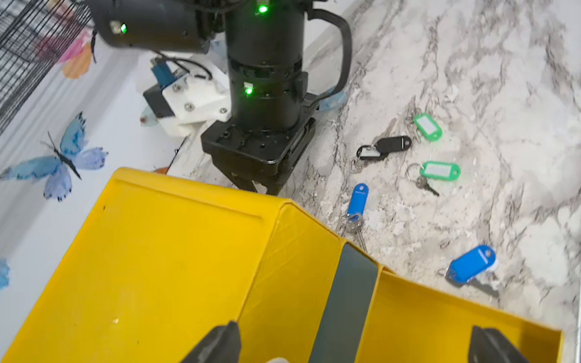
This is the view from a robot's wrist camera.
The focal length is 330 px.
Comparing pixel column 370, row 69 and pixel column 432, row 352, the smaller distance from the camera belongs to pixel column 432, row 352.
Comparing pixel column 486, row 332 and pixel column 230, row 51, the smaller distance from the camera belongs to pixel column 486, row 332.
Comparing pixel column 55, row 84 and pixel column 214, row 268, the smaller distance from the camera belongs to pixel column 214, row 268.
Pixel column 80, row 82 lies at roughly 25 inches from the camera.
